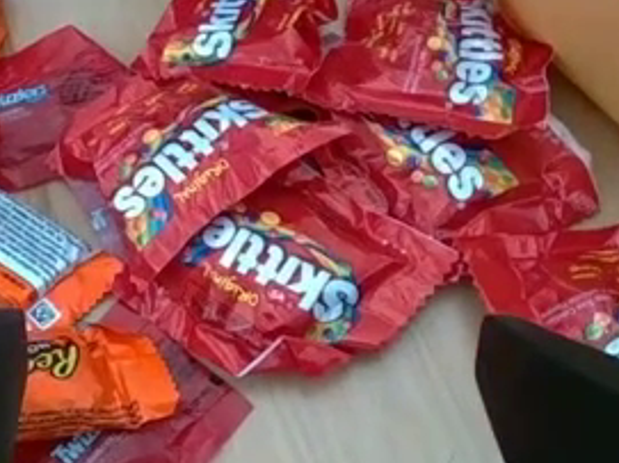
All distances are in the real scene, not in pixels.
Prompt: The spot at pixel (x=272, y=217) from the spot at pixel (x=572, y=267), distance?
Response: 8.5 cm

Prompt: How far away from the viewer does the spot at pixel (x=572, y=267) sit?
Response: 22.2 cm

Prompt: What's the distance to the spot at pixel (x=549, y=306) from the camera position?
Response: 21.4 cm

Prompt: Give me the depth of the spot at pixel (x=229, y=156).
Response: 22.0 cm

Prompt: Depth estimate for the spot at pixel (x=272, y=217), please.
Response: 22.3 cm

